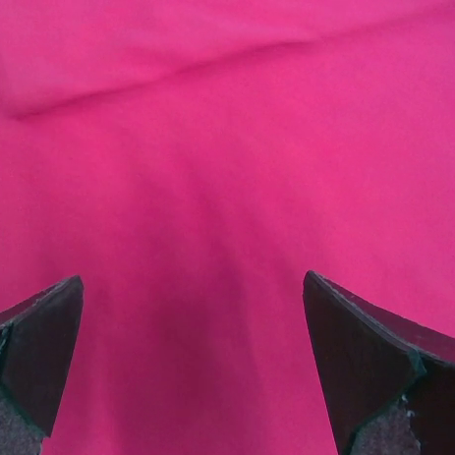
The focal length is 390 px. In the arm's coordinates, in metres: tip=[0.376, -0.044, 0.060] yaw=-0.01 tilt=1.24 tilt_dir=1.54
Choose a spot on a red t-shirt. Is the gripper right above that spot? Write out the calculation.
Red t-shirt: pixel (187, 154)
Spot straight below the gripper: (186, 307)
Error right in the picture ~ 0.000 m
Error up in the picture ~ 0.088 m
Picture right, in the arm's axes = (cos(yaw), sin(yaw)) = (cos(-0.01), sin(-0.01)) = (1.000, -0.010)
Picture up, in the arm's axes = (-sin(yaw), cos(yaw)) = (0.010, 1.000)
Move = error right * picture right + error up * picture up = 0.000 * (1.000, -0.010) + 0.088 * (0.010, 1.000) = (0.001, 0.088) m
Target = tip + move = (0.376, -0.044) + (0.001, 0.088) = (0.377, 0.044) m
Length of the move = sqrt(0.001**2 + 0.088**2) = 0.088 m
Lined up (within 0.02 m)? 0.088 >= 0.02, so no
